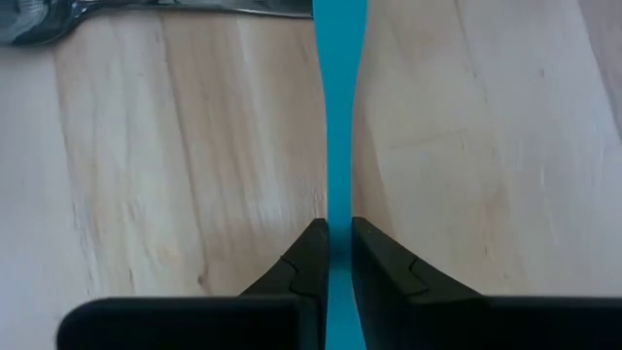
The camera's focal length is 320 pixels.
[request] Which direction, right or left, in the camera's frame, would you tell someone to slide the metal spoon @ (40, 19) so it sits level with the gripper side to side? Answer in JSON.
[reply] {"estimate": "right"}
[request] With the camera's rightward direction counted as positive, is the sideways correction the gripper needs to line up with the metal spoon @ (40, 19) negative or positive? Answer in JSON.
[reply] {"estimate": "negative"}
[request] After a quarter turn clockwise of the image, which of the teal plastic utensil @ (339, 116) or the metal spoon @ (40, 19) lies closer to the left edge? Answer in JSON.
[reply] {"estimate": "the teal plastic utensil"}
